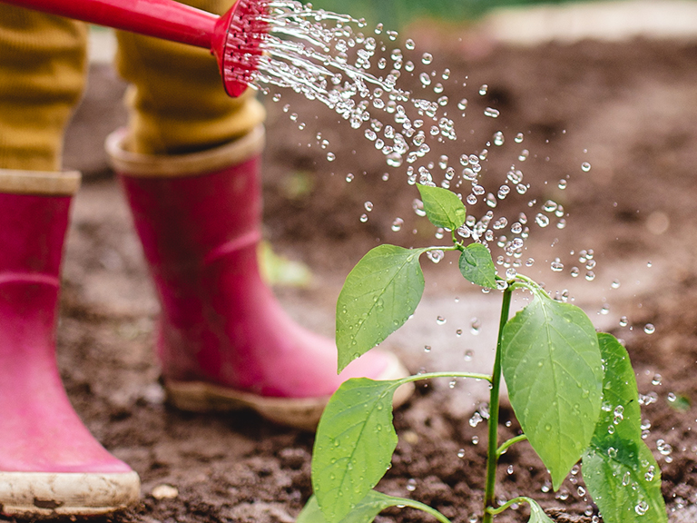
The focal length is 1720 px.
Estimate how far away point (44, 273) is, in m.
0.996
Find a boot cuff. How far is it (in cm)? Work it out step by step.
Position in the image: (182, 159)
Edge pixels: (110, 162), (262, 151)
Size in the image = sqrt((262 - 110)**2 + (162 - 151)**2) = 152 px
Real size ~ 9.4 cm
Distance from the camera = focal length * real size / size in the image = 1720 * 9.4 / 152 = 106.4 cm
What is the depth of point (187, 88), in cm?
104.7
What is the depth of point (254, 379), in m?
1.067
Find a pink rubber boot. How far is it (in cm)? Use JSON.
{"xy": [4, 351], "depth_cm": 97.7}
